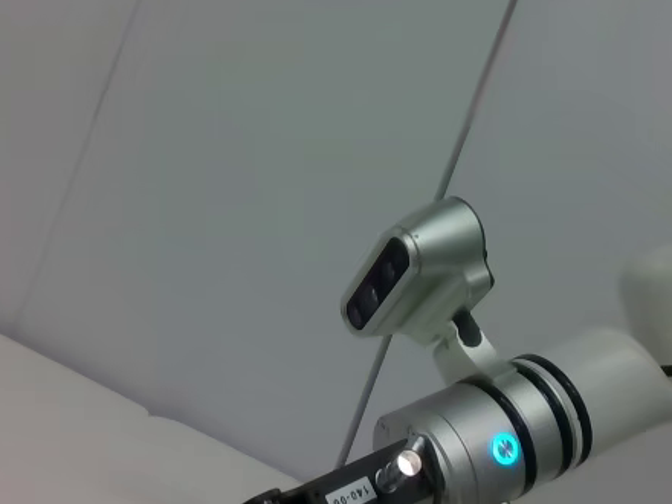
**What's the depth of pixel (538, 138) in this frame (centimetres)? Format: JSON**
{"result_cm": 83.1}

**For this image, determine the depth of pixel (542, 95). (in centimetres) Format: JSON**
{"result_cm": 83.3}

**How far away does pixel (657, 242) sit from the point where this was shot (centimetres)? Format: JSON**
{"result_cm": 79.0}

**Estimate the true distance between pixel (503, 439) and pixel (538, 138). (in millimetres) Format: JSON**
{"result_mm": 447}

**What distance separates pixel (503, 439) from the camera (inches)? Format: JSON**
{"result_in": 17.2}

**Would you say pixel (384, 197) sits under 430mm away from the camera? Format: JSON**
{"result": false}

